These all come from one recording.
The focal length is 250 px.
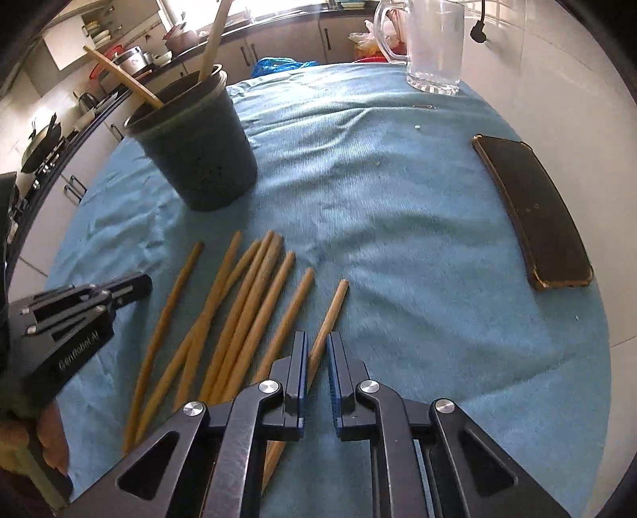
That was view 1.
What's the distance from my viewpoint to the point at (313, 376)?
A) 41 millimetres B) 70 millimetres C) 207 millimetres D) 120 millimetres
D
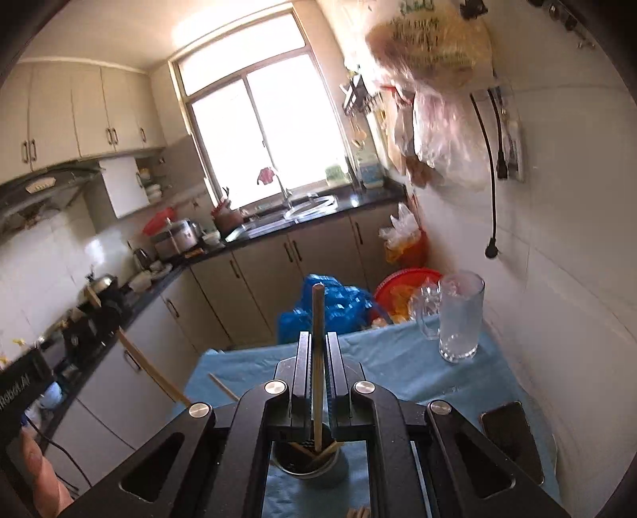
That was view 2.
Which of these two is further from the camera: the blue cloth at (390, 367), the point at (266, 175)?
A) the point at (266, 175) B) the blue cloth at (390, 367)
A
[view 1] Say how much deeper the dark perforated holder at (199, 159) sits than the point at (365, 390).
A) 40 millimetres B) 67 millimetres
B
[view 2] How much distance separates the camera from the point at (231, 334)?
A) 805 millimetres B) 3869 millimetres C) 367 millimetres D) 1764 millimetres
D
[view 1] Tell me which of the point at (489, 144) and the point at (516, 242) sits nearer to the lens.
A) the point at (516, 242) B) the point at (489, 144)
A
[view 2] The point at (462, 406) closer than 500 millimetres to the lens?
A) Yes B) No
A
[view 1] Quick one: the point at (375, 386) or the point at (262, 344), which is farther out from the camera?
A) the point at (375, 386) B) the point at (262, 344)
B
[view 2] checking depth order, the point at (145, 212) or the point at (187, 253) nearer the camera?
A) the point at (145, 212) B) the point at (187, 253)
B
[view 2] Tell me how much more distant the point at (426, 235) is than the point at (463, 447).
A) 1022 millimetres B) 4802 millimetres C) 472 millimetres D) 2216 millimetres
A
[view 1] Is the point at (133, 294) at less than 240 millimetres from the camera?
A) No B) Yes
B
